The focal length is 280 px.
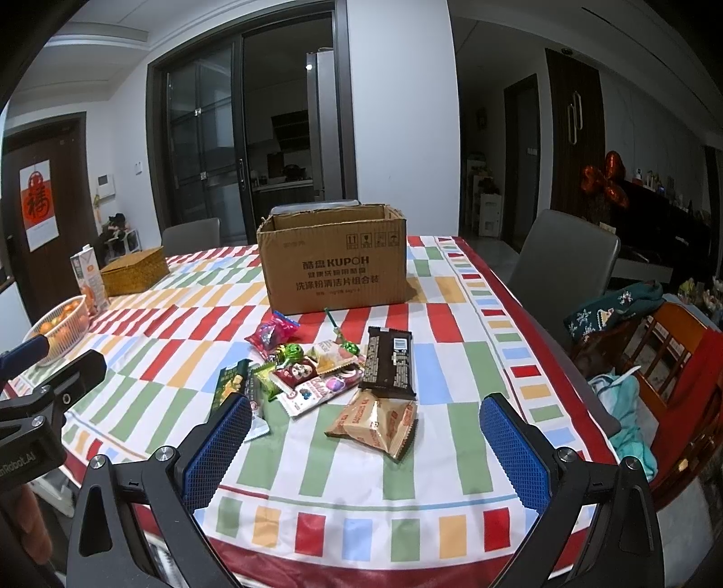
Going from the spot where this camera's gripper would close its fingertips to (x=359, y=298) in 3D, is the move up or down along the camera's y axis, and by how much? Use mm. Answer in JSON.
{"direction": "up", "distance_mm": 59}

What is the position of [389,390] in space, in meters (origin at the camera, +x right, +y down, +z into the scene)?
(0.026, 0.084, 0.290)

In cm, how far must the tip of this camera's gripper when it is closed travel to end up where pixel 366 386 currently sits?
16.6

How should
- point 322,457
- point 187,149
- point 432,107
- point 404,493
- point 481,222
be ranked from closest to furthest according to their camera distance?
point 404,493
point 322,457
point 432,107
point 187,149
point 481,222

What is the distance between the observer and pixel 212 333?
42.8 cm

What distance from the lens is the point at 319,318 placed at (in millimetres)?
454

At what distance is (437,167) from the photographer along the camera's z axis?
4.545 ft

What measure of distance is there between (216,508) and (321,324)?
1.021 ft

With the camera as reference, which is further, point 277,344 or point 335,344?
point 277,344

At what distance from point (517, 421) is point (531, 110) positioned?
3507 millimetres

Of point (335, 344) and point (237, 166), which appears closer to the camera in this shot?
point (335, 344)

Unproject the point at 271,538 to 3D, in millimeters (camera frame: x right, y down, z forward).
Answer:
(-76, 182, 159)

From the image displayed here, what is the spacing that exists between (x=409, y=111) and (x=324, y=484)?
1634 millimetres

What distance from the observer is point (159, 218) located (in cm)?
163.3

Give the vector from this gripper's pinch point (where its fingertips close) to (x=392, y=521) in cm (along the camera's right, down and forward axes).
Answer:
(2.0, 12.9, 4.5)

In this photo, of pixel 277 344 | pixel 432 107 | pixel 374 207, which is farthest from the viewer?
pixel 432 107

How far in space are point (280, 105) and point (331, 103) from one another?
2.28 metres

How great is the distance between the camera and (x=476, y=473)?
8.07 inches

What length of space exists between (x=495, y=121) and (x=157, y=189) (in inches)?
151.27

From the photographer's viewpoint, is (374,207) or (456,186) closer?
(374,207)

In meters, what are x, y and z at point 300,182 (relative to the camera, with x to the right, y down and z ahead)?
(-0.850, -1.685, 3.292)

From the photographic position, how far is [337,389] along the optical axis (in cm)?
30.4

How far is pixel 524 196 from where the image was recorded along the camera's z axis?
2.73 metres

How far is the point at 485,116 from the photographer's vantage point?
289.4 centimetres

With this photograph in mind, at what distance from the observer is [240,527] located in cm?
16.4

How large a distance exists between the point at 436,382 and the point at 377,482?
14.5 cm

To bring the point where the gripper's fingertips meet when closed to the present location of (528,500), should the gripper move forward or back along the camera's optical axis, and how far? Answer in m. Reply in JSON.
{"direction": "back", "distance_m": 0.070}
